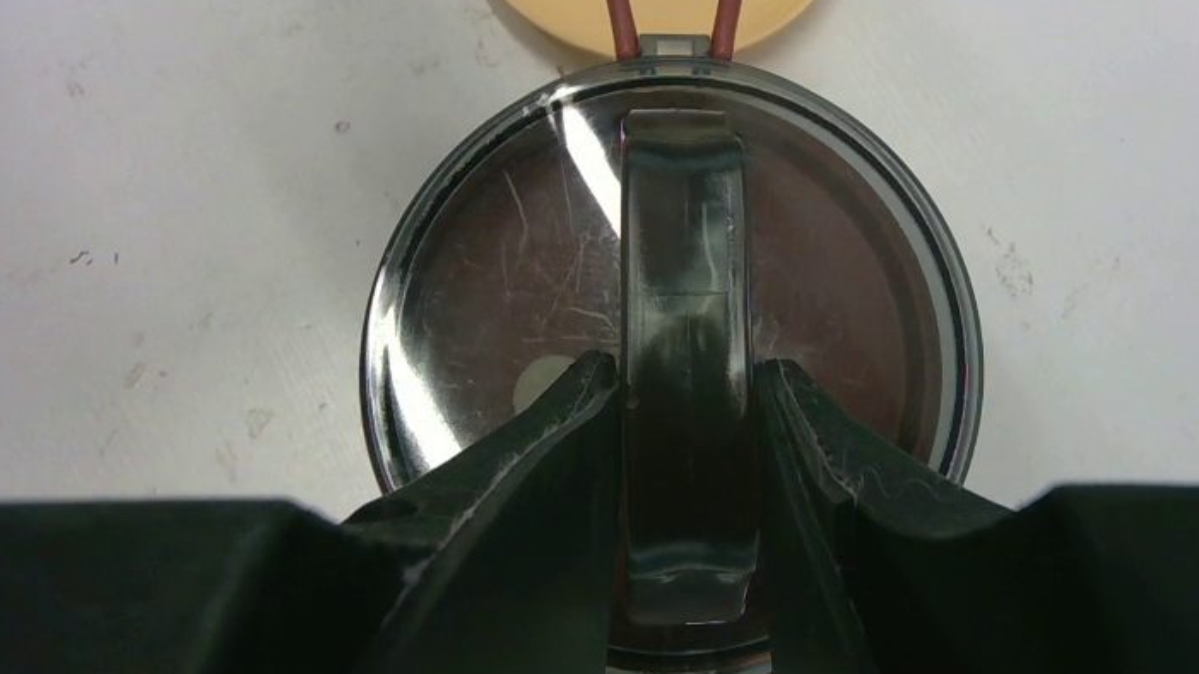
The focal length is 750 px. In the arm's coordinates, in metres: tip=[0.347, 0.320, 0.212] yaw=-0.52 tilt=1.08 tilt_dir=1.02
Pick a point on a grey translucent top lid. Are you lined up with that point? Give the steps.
Grey translucent top lid: pixel (493, 298)
Where the gripper would land, going straight down: (687, 372)
Gap right in the image ~ -0.045 m
Gap up in the image ~ 0.019 m
Image right, in the arm's axes = (cos(yaw), sin(yaw)) = (cos(-0.52), sin(-0.52)) = (0.868, -0.497)
Image up, in the arm's axes = (-sin(yaw), cos(yaw)) = (0.497, 0.868)
Move = gap right * image right + gap up * image up = -0.045 * (0.868, -0.497) + 0.019 * (0.497, 0.868) = (-0.030, 0.039) m
New position = tip + move = (0.347, 0.320) + (-0.030, 0.039) = (0.317, 0.359) m
Distance to move = sqrt((-0.030)**2 + 0.039**2) = 0.049 m
Lined up (within 0.02 m)? 0.049 >= 0.02, so no
